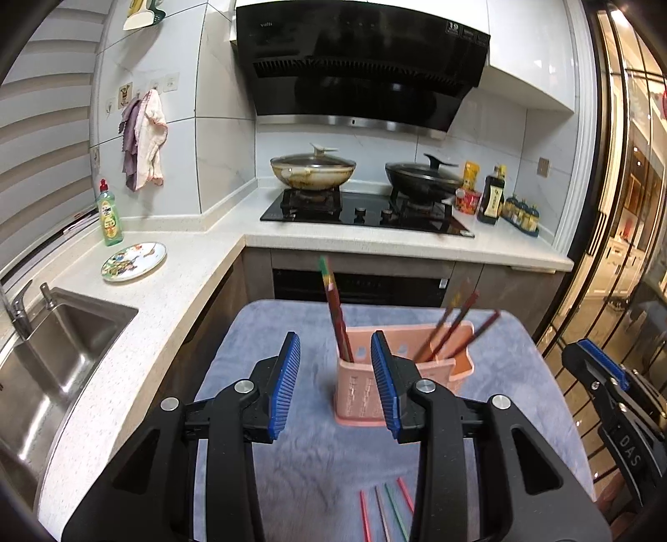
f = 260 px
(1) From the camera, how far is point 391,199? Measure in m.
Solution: 1.096m
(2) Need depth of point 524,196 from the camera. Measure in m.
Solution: 1.103m
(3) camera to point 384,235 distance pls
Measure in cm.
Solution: 78.0cm
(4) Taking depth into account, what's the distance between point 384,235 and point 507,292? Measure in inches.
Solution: 22.3in
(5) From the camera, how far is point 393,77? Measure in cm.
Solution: 79.5cm
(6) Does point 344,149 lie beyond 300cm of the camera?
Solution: nope
